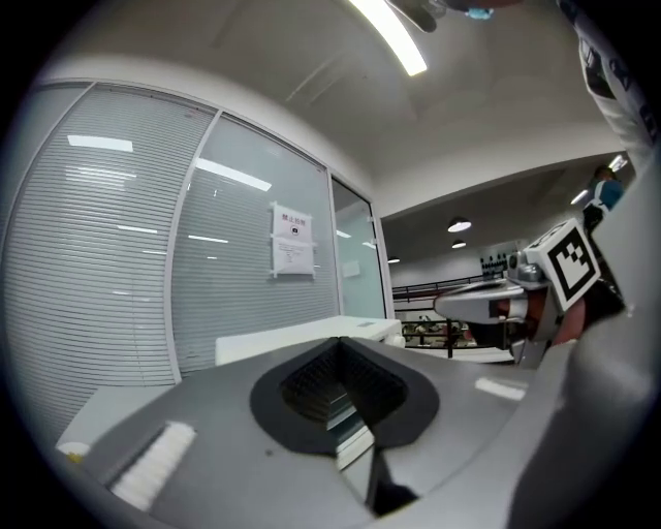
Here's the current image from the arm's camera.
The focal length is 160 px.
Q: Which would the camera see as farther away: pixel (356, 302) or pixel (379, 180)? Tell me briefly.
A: I think pixel (379, 180).
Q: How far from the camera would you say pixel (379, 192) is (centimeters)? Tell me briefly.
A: Maybe 224 centimetres.
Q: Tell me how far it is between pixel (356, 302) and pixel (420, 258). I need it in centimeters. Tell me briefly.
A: Just about 480 centimetres.
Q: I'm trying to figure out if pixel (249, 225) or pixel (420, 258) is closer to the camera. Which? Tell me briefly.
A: Pixel (249, 225), I think.
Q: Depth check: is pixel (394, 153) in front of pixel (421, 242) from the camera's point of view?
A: yes
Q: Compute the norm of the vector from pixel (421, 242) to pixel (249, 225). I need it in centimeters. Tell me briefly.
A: About 543 centimetres.
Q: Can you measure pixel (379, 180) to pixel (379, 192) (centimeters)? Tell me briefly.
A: They're about 22 centimetres apart.
